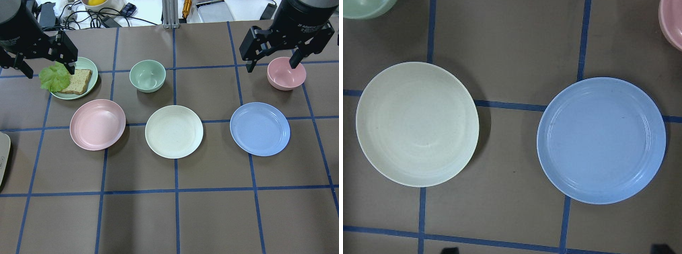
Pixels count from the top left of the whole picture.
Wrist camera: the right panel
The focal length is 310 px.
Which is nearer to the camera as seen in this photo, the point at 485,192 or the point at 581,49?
the point at 581,49

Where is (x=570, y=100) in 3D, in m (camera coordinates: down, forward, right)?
(-0.042, 0.495, 0.093)

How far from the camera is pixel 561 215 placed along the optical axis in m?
0.52

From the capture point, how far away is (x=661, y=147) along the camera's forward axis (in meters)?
0.48

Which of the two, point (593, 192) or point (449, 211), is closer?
point (593, 192)

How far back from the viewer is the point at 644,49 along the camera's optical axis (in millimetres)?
482

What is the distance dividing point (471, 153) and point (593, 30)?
0.907 ft

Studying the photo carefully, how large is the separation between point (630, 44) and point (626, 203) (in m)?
0.26

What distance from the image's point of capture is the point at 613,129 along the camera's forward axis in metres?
0.50

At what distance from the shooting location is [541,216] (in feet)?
1.72

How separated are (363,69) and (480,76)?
7.74 inches

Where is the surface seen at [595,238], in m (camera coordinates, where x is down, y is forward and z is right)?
(0.192, 0.518, 0.142)

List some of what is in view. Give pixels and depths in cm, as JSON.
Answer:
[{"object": "blue plate", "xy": [600, 138], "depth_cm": 50.0}, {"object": "cream plate", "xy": [417, 123], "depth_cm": 52.5}]

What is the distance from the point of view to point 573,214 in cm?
51.8

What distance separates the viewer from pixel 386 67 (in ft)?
1.73

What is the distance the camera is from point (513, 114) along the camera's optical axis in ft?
1.69

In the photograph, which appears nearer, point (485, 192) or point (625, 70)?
point (625, 70)

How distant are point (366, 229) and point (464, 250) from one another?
17.9 centimetres
